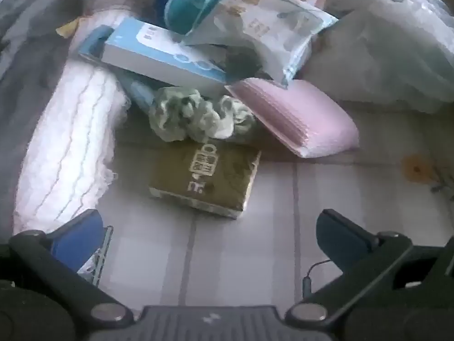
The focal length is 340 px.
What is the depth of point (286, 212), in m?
0.261
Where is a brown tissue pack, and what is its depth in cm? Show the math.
Location: (206, 175)
Edges: (155, 158), (251, 185)
Span in pixels = √((251 - 155)² + (185 - 158)²) = 100 px
True span ≈ 7.6 cm
Distance from the camera = focal length × true span / span in pixels = 340 × 7.6 / 100 = 25.8 cm
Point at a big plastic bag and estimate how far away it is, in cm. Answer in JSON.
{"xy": [389, 41], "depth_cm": 30.2}
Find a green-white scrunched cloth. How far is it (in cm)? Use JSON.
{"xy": [201, 114], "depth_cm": 24.0}
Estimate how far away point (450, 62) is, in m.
0.268
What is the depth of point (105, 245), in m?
0.235
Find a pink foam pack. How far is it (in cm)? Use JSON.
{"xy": [297, 114], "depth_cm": 24.8}
